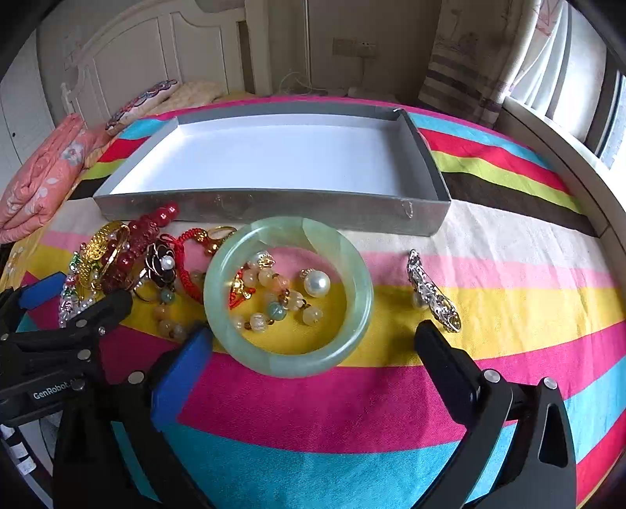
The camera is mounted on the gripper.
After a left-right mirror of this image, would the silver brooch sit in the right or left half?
Left.
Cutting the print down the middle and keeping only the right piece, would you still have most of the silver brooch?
Yes.
